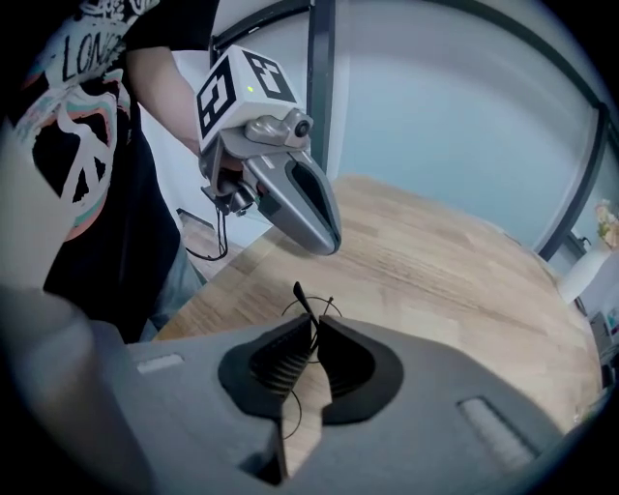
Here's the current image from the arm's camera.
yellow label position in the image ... not found
the wooden table near (435, 271) distance from viewpoint ... 17.7 cm
